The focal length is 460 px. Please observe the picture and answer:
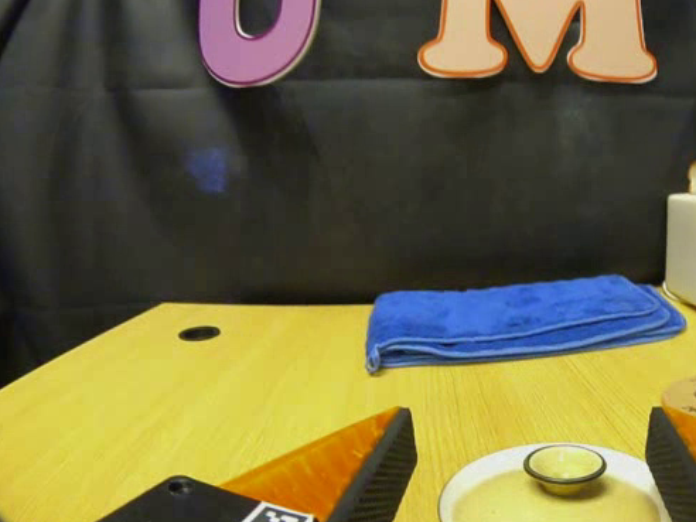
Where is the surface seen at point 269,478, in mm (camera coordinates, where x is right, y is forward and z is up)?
(-27, 111, -66)

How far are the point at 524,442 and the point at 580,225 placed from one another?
39.8 cm

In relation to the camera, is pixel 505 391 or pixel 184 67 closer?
pixel 505 391

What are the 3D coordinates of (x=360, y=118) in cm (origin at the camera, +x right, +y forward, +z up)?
(0.7, 56.8, 20.8)

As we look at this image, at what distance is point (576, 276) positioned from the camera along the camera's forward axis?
56.1 cm

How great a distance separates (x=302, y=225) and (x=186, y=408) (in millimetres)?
343

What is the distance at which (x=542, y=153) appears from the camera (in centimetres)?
53.1

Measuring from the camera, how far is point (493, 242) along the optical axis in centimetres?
57.2

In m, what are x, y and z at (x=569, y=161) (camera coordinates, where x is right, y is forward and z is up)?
(0.284, 0.526, 0.149)

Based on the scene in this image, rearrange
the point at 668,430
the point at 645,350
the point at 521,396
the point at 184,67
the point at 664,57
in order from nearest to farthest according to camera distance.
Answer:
the point at 668,430 → the point at 521,396 → the point at 645,350 → the point at 664,57 → the point at 184,67

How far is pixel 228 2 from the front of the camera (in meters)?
0.54

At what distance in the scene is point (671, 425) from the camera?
10.5 centimetres

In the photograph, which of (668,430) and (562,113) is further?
(562,113)

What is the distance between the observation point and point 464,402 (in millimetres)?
328

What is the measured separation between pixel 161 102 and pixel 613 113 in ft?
2.15

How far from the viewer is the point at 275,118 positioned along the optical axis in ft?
1.94

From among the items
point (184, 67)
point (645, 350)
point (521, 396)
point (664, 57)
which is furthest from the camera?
point (184, 67)

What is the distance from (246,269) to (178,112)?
0.901 feet

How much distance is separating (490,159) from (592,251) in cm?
20.2

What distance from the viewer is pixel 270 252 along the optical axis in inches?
25.17

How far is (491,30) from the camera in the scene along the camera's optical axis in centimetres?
50.2

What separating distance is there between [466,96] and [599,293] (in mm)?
332

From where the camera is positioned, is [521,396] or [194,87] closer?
[521,396]
